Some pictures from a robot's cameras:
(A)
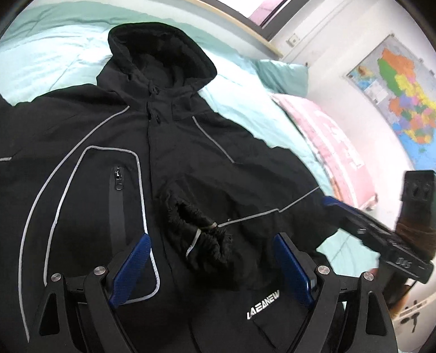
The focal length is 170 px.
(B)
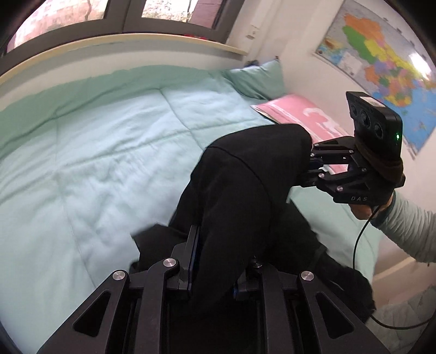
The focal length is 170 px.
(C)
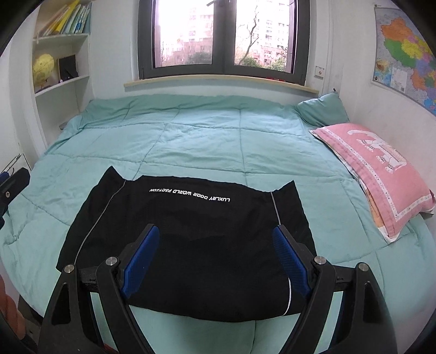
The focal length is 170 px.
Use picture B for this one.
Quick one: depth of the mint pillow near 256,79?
The depth is 73.9cm.
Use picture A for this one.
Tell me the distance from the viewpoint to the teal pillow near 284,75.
Around 80.3cm.
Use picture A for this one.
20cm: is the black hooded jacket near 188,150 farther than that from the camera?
yes
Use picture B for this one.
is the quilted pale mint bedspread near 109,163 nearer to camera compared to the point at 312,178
no
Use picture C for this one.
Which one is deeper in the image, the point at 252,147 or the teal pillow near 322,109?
The teal pillow near 322,109 sits farther back.
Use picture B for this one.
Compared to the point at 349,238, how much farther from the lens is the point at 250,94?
by 35.4cm
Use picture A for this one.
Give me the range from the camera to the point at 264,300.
Estimated at 17.6cm.
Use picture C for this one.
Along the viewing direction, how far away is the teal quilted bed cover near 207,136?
About 75.2cm.
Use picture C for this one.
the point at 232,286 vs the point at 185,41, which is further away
Farther: the point at 185,41
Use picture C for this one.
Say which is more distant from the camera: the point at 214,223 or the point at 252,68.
It's the point at 252,68.
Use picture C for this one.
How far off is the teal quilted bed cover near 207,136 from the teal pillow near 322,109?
I get 73.1cm.
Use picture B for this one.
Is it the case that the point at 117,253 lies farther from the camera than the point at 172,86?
no
